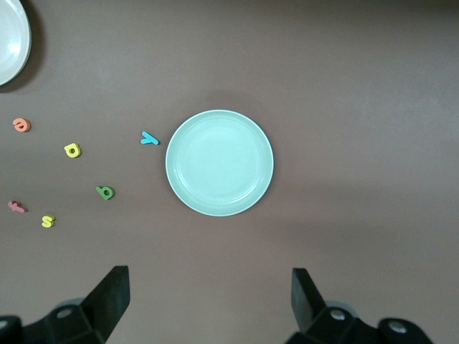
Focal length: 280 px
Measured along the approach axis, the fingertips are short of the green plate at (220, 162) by thirty-seven centimetres.
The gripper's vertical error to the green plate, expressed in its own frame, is four centimetres up.
